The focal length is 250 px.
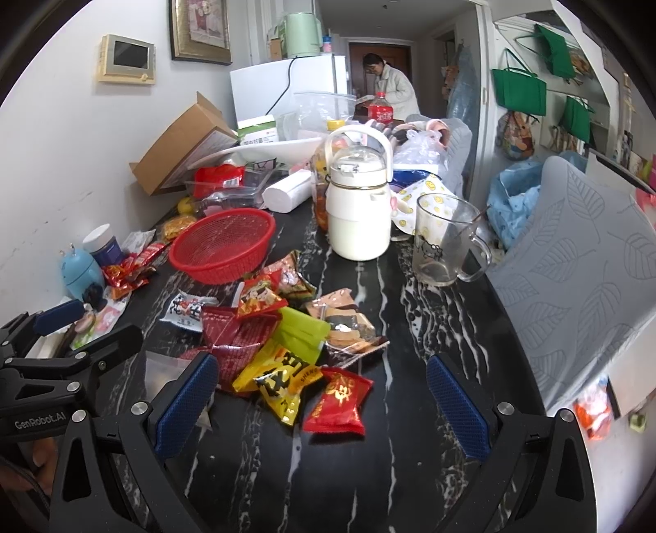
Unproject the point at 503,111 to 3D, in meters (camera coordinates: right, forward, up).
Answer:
(1.337, 1.189, 1.251)

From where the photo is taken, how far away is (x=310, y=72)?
2.591ft

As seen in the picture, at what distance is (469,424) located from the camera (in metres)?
0.065

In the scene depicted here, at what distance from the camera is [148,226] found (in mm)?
589

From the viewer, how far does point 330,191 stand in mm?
336

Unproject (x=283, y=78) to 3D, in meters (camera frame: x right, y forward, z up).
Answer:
(-0.166, 0.799, 0.840)

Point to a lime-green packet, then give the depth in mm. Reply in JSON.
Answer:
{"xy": [301, 330], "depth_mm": 261}

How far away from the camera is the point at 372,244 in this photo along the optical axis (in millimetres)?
356

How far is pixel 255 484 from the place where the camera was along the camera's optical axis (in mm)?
159

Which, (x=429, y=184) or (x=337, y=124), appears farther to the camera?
(x=429, y=184)

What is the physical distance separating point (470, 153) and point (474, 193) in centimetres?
33.6

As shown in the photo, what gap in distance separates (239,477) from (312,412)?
95mm

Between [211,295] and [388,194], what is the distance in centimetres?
29.2

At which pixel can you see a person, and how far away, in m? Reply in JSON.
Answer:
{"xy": [390, 88], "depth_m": 1.647}

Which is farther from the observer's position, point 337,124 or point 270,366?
point 337,124

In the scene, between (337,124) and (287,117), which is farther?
(287,117)

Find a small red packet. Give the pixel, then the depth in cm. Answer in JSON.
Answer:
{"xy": [338, 402], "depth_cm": 19.0}

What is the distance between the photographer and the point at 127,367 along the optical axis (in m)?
0.249

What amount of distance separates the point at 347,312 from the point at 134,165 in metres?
0.625

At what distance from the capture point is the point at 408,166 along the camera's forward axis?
0.506m

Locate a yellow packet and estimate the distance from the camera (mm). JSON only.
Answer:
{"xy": [279, 379], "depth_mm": 206}
